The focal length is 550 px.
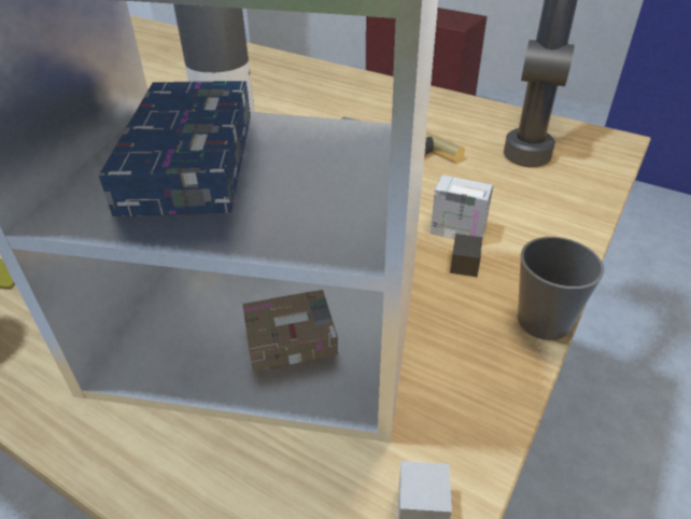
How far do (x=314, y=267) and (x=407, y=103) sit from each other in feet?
0.453

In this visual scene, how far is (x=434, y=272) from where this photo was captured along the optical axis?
2.190 feet

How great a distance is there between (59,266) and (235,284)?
199 mm

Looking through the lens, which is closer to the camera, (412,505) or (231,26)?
(412,505)

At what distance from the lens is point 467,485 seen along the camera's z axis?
18.22 inches

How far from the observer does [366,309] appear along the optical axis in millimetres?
605

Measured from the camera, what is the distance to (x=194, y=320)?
1.957 ft

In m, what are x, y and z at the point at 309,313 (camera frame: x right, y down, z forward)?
(-0.036, 0.055, 0.562)

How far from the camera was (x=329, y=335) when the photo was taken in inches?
21.24

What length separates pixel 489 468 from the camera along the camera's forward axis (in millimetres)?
473

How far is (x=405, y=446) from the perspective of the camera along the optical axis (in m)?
0.491

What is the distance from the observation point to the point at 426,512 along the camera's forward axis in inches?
16.18

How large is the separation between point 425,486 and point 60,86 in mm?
424

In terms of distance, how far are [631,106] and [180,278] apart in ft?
7.860

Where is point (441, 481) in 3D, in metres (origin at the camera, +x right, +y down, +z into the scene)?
(0.074, 0.170, 0.426)
